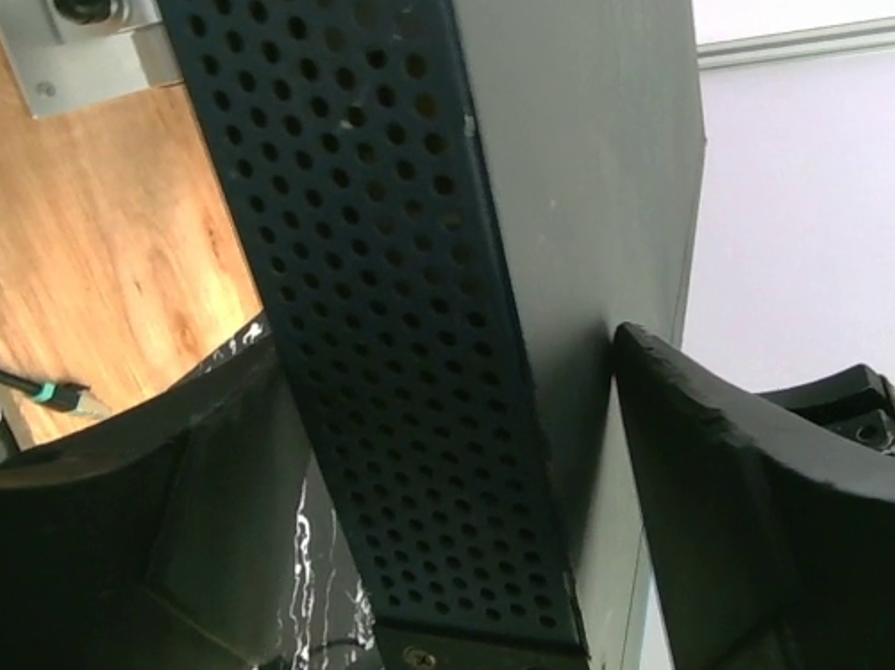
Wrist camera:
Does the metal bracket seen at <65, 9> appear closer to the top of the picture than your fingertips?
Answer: Yes.
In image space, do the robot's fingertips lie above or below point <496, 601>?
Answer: In the picture, the robot's fingertips are above point <496, 601>.
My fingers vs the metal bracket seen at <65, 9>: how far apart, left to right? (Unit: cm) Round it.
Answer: The side-to-side move that centers the gripper on the metal bracket seen at <65, 9> is 20 cm left.
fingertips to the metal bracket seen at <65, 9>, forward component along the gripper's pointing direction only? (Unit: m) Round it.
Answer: Counting only the direction the gripper points, the metal bracket seen at <65, 9> is ahead of the jaw tips by 0.23 m.
